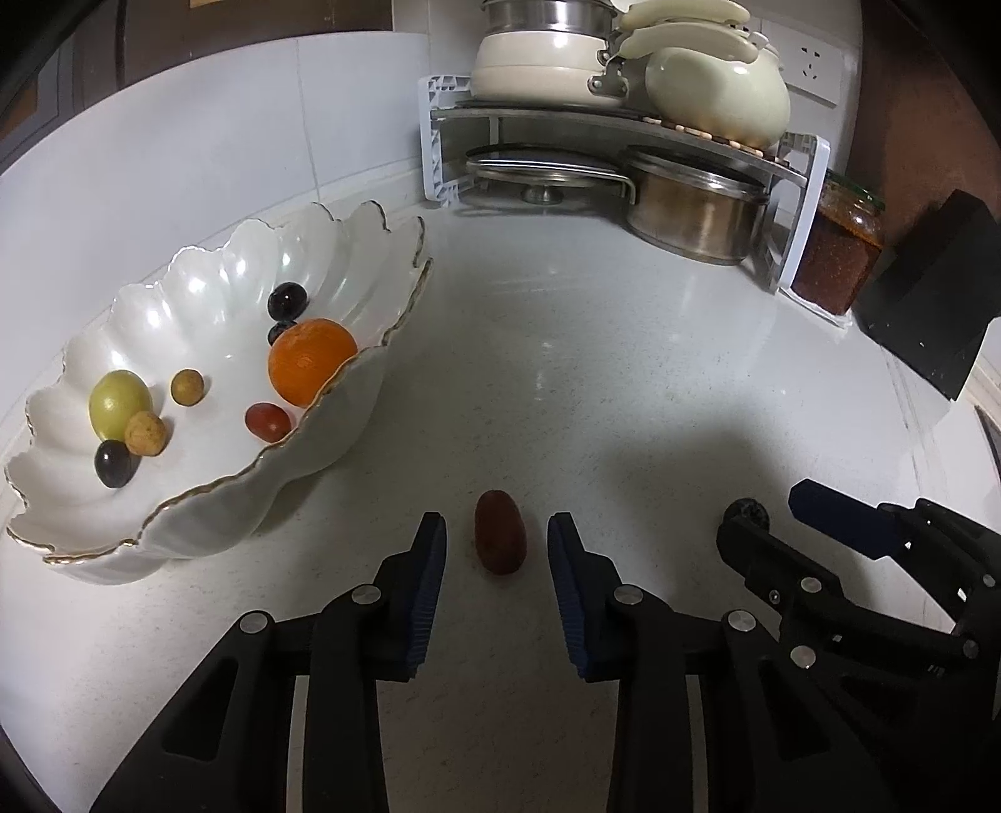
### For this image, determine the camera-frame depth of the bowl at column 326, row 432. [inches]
4.4

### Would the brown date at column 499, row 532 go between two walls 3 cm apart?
Yes.

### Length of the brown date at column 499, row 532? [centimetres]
3.1

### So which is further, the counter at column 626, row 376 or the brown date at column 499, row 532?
counter

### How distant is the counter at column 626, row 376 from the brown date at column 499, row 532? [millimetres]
120

